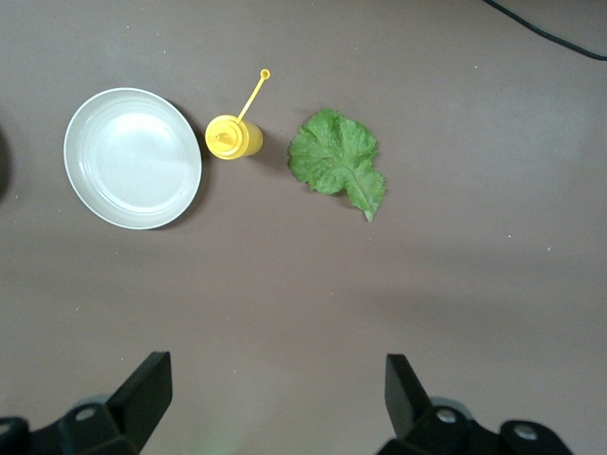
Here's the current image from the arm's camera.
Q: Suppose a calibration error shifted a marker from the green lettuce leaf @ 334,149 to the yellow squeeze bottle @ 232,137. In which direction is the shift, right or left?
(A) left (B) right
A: A
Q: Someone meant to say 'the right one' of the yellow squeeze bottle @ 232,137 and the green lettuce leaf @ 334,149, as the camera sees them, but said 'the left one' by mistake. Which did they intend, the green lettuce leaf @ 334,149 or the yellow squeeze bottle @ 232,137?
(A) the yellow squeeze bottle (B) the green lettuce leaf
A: B
